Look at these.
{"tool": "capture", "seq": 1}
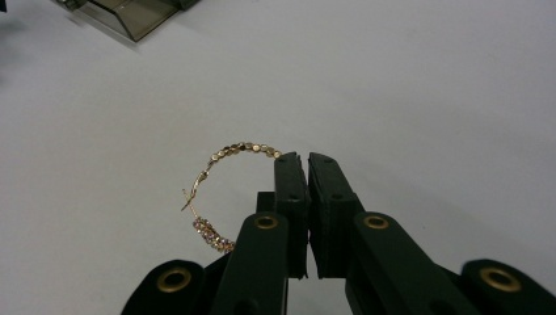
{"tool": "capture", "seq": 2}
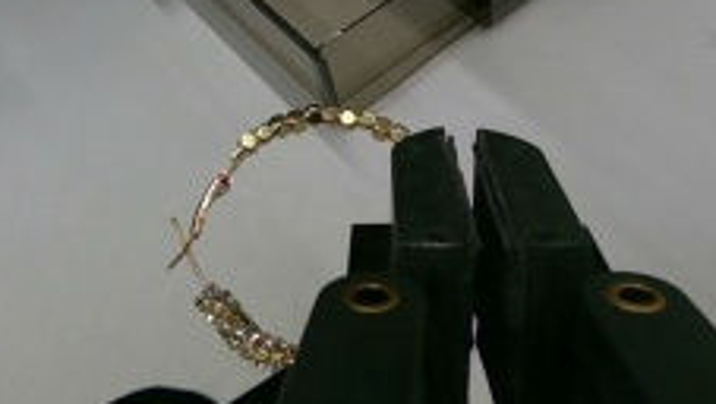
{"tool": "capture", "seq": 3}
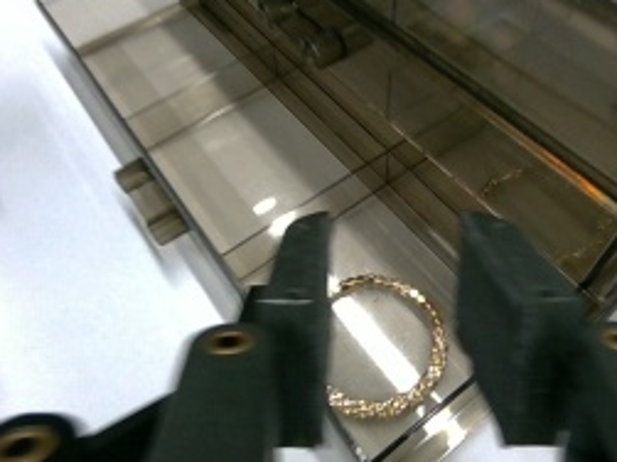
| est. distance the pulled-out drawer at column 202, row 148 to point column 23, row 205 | 68mm |
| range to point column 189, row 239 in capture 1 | 163mm |
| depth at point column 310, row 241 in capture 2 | 197mm |
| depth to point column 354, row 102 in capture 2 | 213mm |
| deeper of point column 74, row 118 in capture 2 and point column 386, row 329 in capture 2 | Point column 74, row 118 in capture 2 |
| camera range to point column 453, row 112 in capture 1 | 180mm |
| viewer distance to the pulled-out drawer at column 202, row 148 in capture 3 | 210mm |
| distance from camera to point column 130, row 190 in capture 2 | 217mm |
